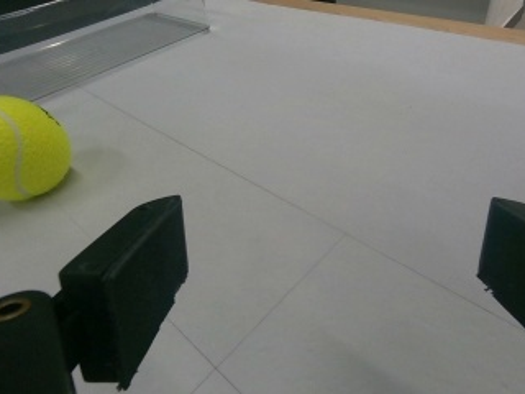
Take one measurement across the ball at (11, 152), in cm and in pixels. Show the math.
Actual size ~ 6.4 cm
Opposite edges: (11, 97), (11, 201)
Apparent size = 201 - 97 = 104 px
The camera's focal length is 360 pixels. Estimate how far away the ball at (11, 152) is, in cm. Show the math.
Distance = focal length * actual size / apparent size = 360 * 6.4 / 104 = 22.2 cm
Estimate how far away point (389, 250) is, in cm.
18.6
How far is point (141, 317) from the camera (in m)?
0.072
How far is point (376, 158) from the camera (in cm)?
24.3
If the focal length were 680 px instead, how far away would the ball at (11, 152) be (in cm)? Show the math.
Distance = focal length * actual size / apparent size = 680 * 6.4 / 104 = 41.8 cm
